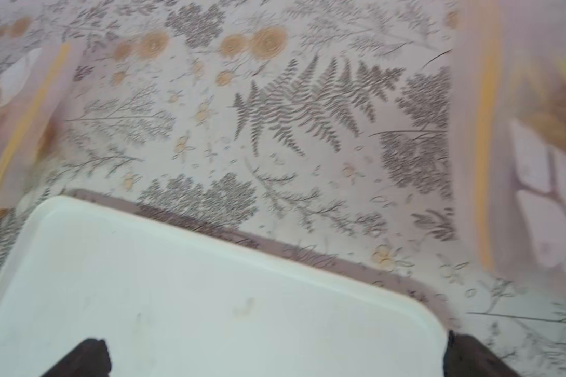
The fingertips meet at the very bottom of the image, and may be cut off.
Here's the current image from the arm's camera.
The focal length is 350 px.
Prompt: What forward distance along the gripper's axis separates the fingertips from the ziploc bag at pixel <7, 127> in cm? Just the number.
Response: 22.2

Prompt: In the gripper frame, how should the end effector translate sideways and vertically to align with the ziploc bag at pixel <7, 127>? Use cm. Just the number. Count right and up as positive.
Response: (-23.8, -2.4)

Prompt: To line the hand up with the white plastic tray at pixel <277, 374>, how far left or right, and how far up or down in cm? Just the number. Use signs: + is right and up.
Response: (0.0, -13.9)

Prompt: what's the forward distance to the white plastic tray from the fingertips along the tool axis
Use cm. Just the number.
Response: 9.0

